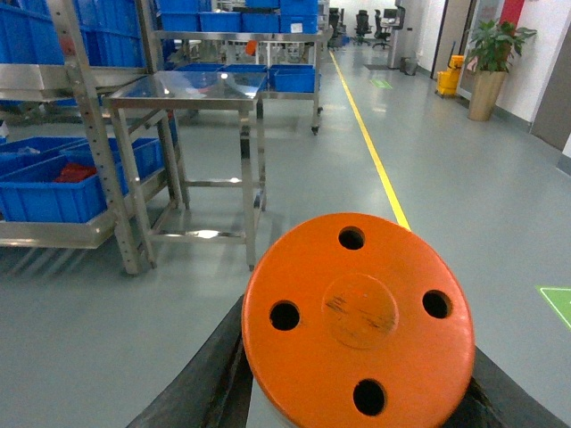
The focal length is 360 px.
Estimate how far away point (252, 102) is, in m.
1.259
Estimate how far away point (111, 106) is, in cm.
126.3
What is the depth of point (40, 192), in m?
1.284
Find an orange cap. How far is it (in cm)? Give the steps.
Pixel: (358, 329)
Opposite edges: (243, 321), (471, 321)
Apparent span = 471 - 243 = 228 px
True span ~ 4.4 cm
Depth = focal length * true span / apparent span = 360 * 4.4 / 228 = 6.9 cm
